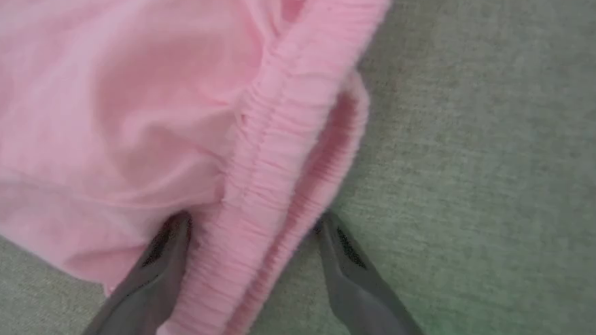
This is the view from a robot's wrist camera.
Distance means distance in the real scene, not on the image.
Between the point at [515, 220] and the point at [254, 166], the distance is 69 millimetres.
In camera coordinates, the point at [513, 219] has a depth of 92 millimetres.
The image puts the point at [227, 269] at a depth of 89 millimetres.
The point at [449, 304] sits 91 millimetres from the camera.
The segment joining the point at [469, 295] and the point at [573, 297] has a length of 24 millimetres.
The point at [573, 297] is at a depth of 88 millimetres.
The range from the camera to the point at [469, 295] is 90 millimetres.
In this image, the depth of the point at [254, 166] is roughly 87 millimetres.
